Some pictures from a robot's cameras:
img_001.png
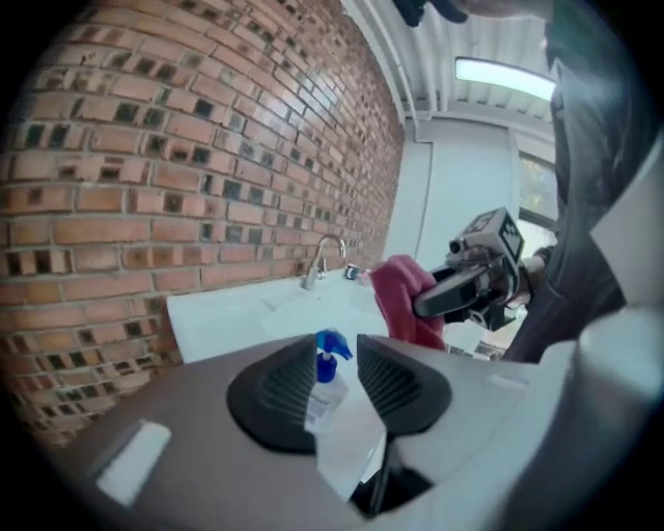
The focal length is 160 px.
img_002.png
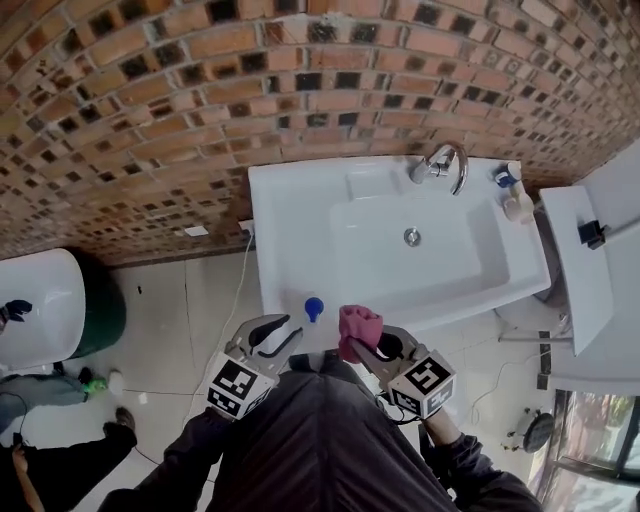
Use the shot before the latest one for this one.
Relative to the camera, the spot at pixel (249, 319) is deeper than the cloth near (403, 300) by 237 millimeters.
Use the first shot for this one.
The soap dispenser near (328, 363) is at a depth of 156 millimeters.
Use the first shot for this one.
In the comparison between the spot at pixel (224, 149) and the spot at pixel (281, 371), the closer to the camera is the spot at pixel (281, 371).
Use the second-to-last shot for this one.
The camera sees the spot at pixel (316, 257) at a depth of 639 millimeters.
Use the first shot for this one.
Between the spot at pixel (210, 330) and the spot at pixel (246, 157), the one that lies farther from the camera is the spot at pixel (246, 157).
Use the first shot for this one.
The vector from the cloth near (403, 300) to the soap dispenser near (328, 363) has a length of 107 millimeters.
